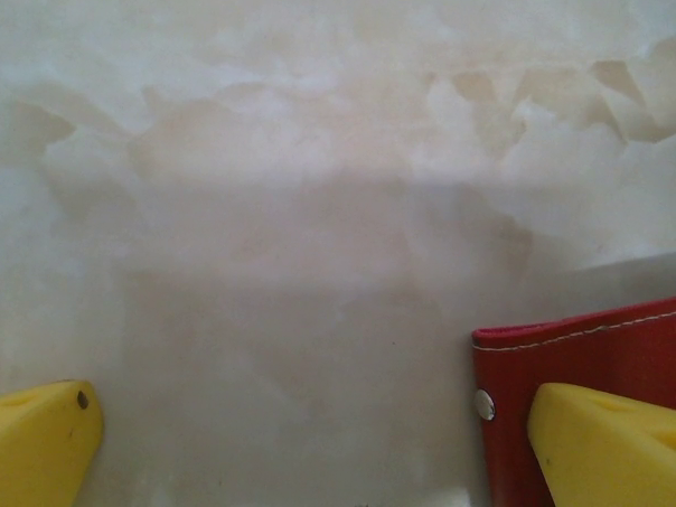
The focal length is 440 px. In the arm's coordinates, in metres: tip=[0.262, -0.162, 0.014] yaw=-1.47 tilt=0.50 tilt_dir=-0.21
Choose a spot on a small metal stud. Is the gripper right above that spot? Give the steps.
Small metal stud: at (482, 401)
Where the gripper would land: (310, 395)
Offset right in the picture ≈ 0.039 m
Offset up in the picture ≈ -0.001 m
Picture right, in the arm's axes = (cos(yaw), sin(yaw)) = (cos(-1.47), sin(-1.47)) = (0.101, -0.995)
Picture up, in the arm's axes = (-sin(yaw), cos(yaw)) = (0.995, 0.101)
Move = offset right × picture right + offset up × picture up = 0.039 × (0.101, -0.995) + (-0.001) × (0.995, 0.101) = (0.003, -0.039) m
Target = tip + move = (0.262, -0.162) + (0.003, -0.039) = (0.265, -0.201) m
Distance to move = √(0.003² + (-0.039)²) = 0.039 m
Lined up (within 0.02 m)? 0.039 ≥ 0.02, so no
